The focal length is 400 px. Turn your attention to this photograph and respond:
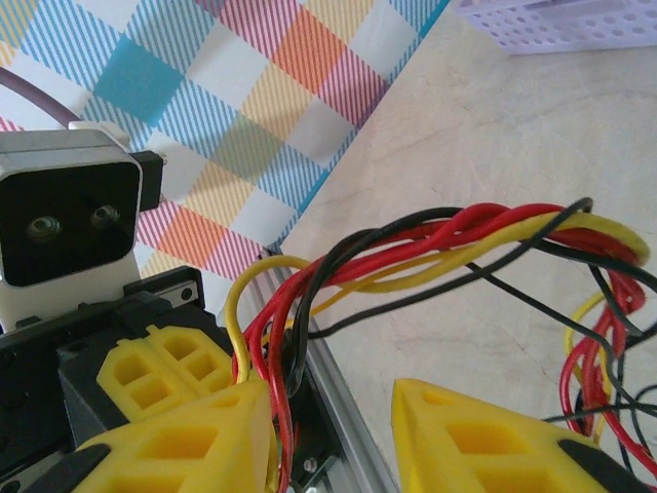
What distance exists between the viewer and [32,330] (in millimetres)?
132

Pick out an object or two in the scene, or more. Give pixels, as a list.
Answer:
- cables (462, 231)

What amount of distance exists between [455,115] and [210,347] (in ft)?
1.360

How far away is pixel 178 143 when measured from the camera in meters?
0.599

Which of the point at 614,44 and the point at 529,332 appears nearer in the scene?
the point at 529,332

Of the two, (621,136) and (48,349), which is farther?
(621,136)

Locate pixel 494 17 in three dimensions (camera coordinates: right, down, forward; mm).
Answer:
(158, -212, 369)

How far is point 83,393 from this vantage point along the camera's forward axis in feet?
0.378

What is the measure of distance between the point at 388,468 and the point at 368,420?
47 millimetres

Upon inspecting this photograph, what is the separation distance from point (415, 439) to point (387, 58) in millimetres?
672

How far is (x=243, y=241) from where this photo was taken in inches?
27.83

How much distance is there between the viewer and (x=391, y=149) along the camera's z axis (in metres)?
0.536

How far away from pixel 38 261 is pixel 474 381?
0.293 m

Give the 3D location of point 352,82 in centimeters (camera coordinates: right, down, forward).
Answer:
(4.6, -26.4, 64.3)

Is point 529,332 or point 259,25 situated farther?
point 259,25

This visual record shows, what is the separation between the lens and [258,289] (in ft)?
2.203

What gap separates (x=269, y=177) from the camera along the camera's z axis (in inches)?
26.33

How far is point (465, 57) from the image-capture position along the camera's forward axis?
19.35 inches
